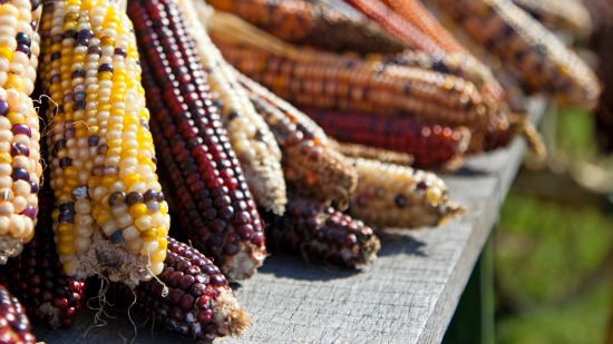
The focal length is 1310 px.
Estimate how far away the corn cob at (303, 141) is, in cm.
60.6
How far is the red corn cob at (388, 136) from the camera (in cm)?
69.6
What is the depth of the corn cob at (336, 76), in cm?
70.6
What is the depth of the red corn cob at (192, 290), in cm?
50.7
